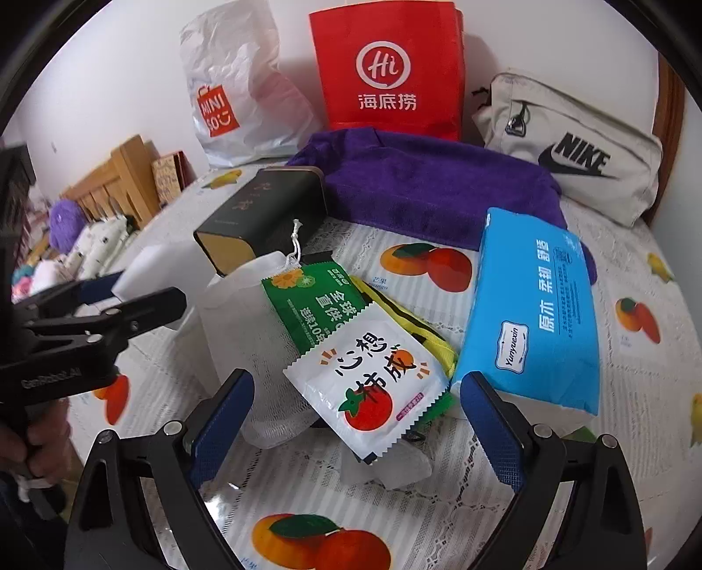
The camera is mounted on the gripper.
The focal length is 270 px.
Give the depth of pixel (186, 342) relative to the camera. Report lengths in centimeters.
16 cm
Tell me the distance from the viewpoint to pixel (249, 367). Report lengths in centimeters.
14 cm
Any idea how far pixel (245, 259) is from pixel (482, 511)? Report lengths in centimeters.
25 cm
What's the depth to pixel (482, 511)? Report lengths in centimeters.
11 cm
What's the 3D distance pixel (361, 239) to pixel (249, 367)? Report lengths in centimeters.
17 cm
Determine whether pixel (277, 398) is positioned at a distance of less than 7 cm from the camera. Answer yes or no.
no
